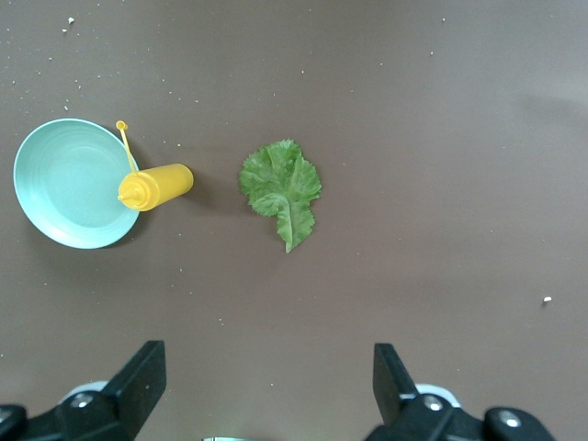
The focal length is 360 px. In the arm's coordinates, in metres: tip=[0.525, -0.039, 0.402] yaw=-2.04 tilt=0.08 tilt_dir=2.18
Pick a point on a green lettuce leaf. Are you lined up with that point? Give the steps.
Green lettuce leaf: pixel (283, 187)
Spot straight below the gripper: (296, 213)
Error right in the image: about -0.019 m
Error up in the image: about 0.041 m
Image right, in the arm's axes = (cos(yaw), sin(yaw)) = (cos(-2.04), sin(-2.04)) = (-0.452, -0.892)
Image up, in the arm's axes = (-sin(yaw), cos(yaw)) = (0.892, -0.452)
Move = error right * image right + error up * image up = -0.019 * (-0.452, -0.892) + 0.041 * (0.892, -0.452) = (0.045, -0.002) m
Goal = tip + move = (0.525, -0.039) + (0.045, -0.002) = (0.570, -0.041) m
Length of the move = sqrt(0.045^2 + (-0.002)^2) = 0.045 m
Lined up (within 0.02 m)? 0.045 >= 0.02, so no
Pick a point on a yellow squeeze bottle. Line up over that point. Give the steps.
Yellow squeeze bottle: pixel (156, 186)
Spot straight below the gripper: (296, 213)
Error right in the image: about -0.161 m
Error up in the image: about 0.055 m
Image right, in the arm's axes = (cos(yaw), sin(yaw)) = (cos(-2.04), sin(-2.04)) = (-0.452, -0.892)
Image up, in the arm's axes = (-sin(yaw), cos(yaw)) = (0.892, -0.452)
Move = error right * image right + error up * image up = -0.161 * (-0.452, -0.892) + 0.055 * (0.892, -0.452) = (0.122, 0.119) m
Goal = tip + move = (0.525, -0.039) + (0.122, 0.119) = (0.647, 0.080) m
Length of the move = sqrt(0.122^2 + 0.119^2) = 0.170 m
Lined up before the move (within 0.02 m)? 0.170 >= 0.02, so no
